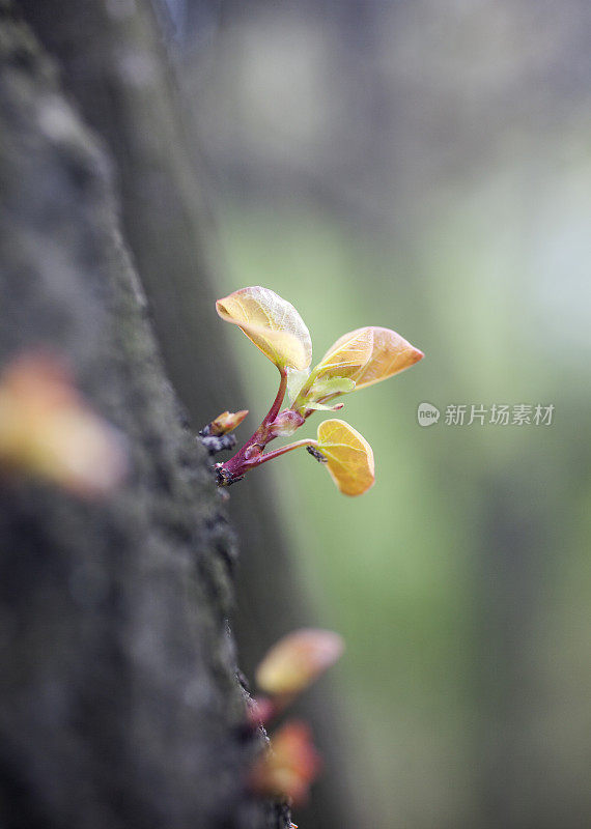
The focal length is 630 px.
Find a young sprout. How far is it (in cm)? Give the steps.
Pixel: (311, 386)
Opposite edges: (268, 288), (350, 493)
Span in the image = √((350 − 268)² + (493 − 288)²) = 221 px
Real span ≈ 4.6 cm
Depth = focal length × real span ÷ span in the image = 630 × 4.6 ÷ 221 = 13.1 cm
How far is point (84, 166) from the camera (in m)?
0.095
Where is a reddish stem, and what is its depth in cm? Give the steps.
Pixel: (257, 436)
Opposite edges: (233, 477), (286, 372)
Span in the image = √((286 − 233)² + (477 − 372)²) = 118 px
Real span ≈ 2.5 cm
Depth = focal length × real span ÷ span in the image = 630 × 2.5 ÷ 118 = 13.3 cm
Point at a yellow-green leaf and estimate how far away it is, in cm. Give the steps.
Pixel: (270, 325)
Opposite edges: (230, 293), (310, 361)
Span in the image = √((310 − 230)² + (361 − 293)²) = 105 px
Real span ≈ 2.1 cm
Depth = focal length × real span ÷ span in the image = 630 × 2.1 ÷ 105 = 12.6 cm
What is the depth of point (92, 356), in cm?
8.7
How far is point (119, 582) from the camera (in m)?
0.082
